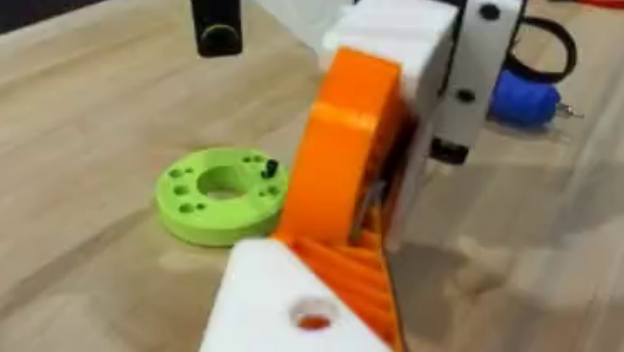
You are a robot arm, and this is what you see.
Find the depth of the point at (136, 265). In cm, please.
About 38.7 cm.

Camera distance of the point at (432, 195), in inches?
About 17.5 in.

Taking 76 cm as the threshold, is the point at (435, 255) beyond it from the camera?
No.

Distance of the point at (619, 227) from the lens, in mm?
About 420 mm.

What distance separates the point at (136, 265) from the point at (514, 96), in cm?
About 32.3 cm.

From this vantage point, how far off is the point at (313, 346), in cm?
About 10.3 cm.

